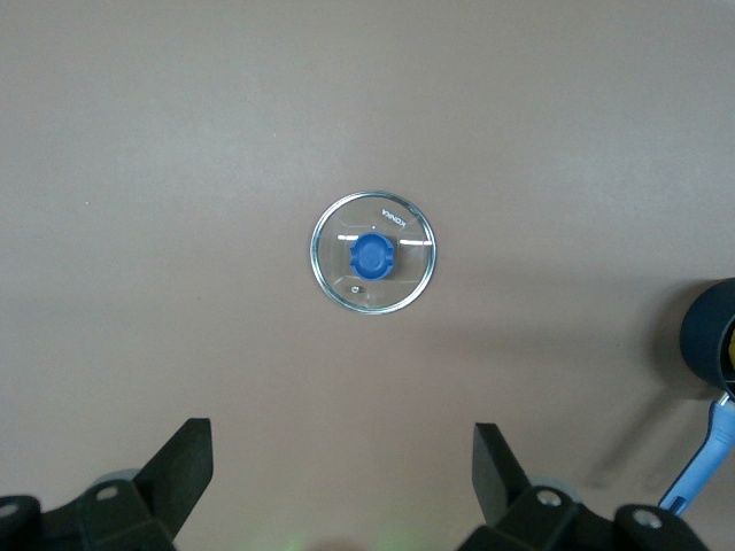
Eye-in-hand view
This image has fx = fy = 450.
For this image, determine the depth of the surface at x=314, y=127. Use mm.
The z-distance from the camera to the surface at x=314, y=127 is 600 millimeters.
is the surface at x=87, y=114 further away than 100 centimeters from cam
Nope
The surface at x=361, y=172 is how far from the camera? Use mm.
The surface at x=361, y=172 is at a depth of 607 millimeters.
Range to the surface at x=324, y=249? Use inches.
The camera sees the surface at x=324, y=249 at a depth of 24.6 inches.
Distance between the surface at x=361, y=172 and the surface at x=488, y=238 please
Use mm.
The distance of the surface at x=361, y=172 from the surface at x=488, y=238 is about 197 millimeters.
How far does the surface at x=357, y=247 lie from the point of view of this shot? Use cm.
In this image, the depth of the surface at x=357, y=247 is roughly 56.7 centimeters.
